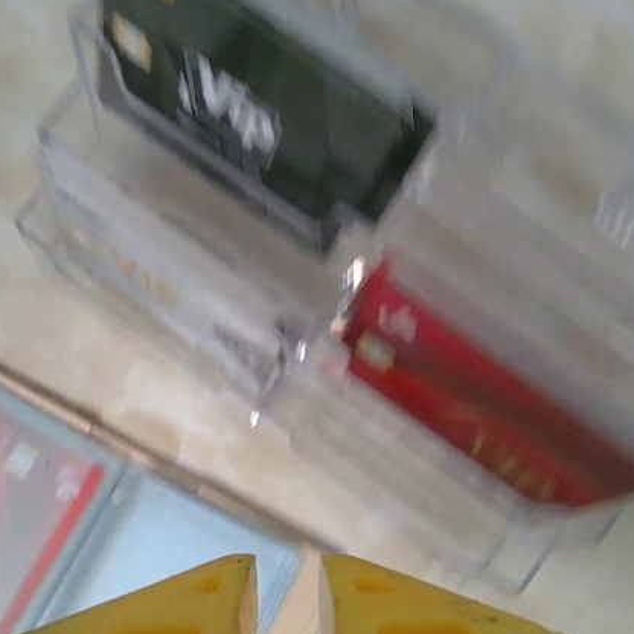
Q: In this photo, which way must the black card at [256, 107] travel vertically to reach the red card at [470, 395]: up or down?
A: down
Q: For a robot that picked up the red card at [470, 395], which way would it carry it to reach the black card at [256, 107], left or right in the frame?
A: left
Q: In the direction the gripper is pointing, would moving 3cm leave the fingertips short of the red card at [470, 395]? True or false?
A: true
